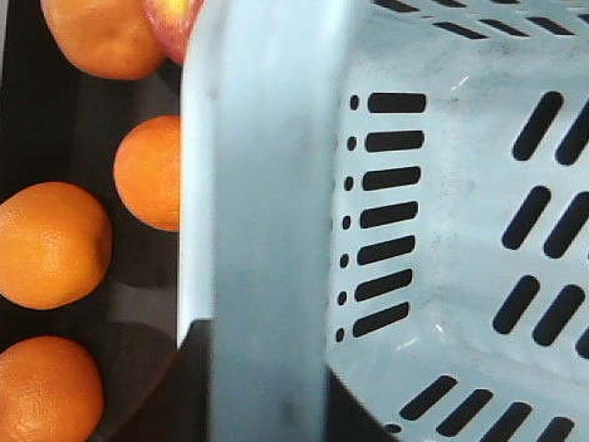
What distance separates the spot at pixel x=567, y=367 from the camera?
A: 989 millimetres
B: 528 millimetres
C: 282 millimetres

C

Which sits in front relative to the camera, the spot at pixel x=469, y=388 or the spot at pixel x=88, y=255?
A: the spot at pixel x=469, y=388
B: the spot at pixel x=88, y=255

A

Checking: how far is the spot at pixel x=349, y=191 from my camera right now?
A: 146 millimetres
B: 266 millimetres
C: 882 millimetres
D: 484 millimetres

B

